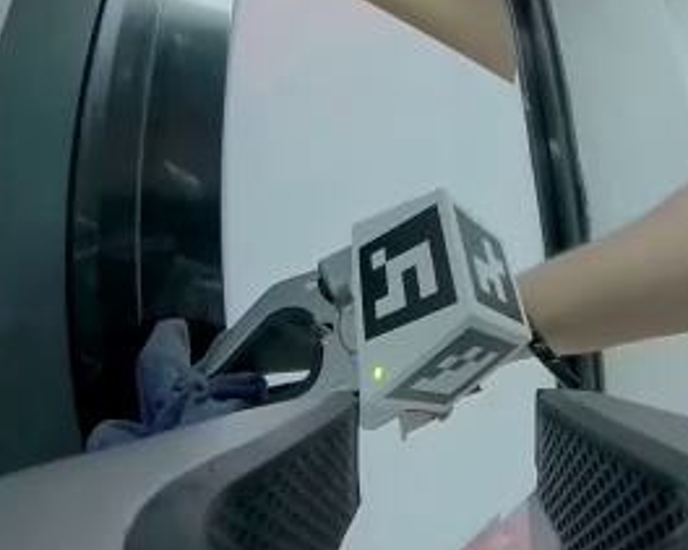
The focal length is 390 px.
**Question:** How far from the point at (637, 538) is the point at (553, 79)?
1) 0.502 metres
2) 0.261 metres
3) 0.965 metres
4) 1.855 metres
**Answer:** 3)

**Question:** What's the distance from my viewpoint to the point at (157, 186)?
1) 0.118 metres
2) 0.191 metres
3) 0.307 metres
**Answer:** 3)

**Question:** distance the point at (157, 186) and the point at (475, 256)
1) 0.413 metres
2) 1.034 metres
3) 0.653 metres
4) 0.261 metres
**Answer:** 4)

**Question:** Given 0.3 metres, is the cloth @ (168, 376) nearer the camera than that?
1) Yes
2) No
**Answer:** 1)

**Question:** Tell me the distance from the camera to the point at (668, 79).
1) 1.202 metres
2) 0.622 metres
**Answer:** 2)

**Question:** What depth would a depth sensor at the camera report for the point at (553, 79)?
1) 3.144 metres
2) 0.758 metres
3) 0.372 metres
4) 1.544 metres
**Answer:** 2)

